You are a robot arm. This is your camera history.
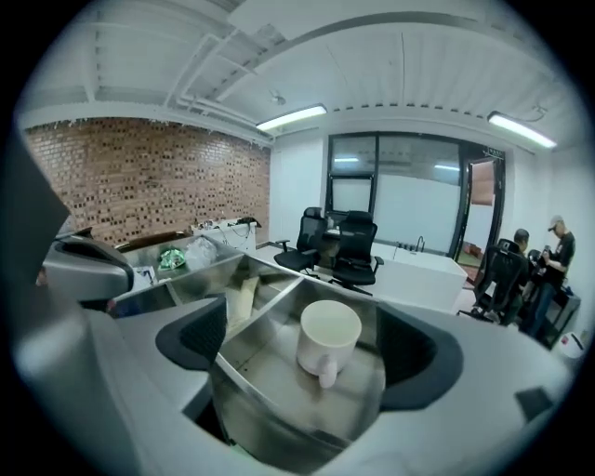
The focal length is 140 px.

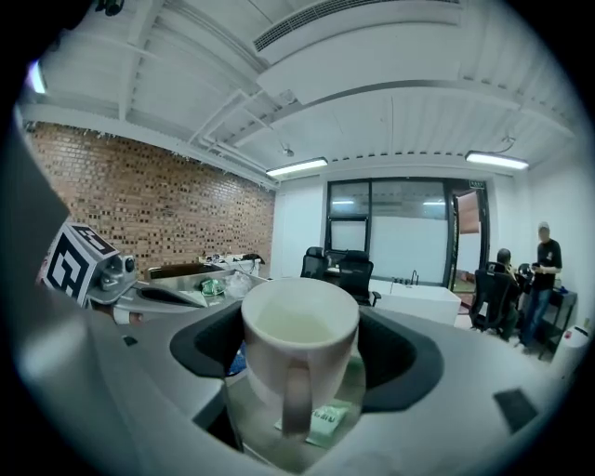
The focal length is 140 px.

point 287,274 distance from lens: 3.30 metres.
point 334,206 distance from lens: 3.12 metres.
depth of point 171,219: 1.68 metres.
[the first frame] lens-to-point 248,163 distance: 2.64 metres.
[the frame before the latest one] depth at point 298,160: 2.71 metres.
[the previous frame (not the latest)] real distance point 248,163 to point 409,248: 3.50 metres.
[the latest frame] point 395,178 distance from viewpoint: 2.42 metres.
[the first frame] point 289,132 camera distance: 2.54 metres.
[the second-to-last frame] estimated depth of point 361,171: 2.38 metres.
